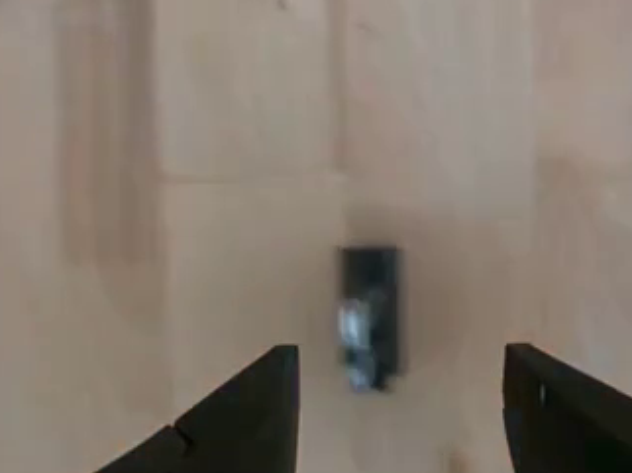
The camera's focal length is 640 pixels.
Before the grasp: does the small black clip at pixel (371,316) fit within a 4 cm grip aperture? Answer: yep
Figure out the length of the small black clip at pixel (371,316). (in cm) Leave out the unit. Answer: 3.6
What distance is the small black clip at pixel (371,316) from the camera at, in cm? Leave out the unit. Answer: 15.7
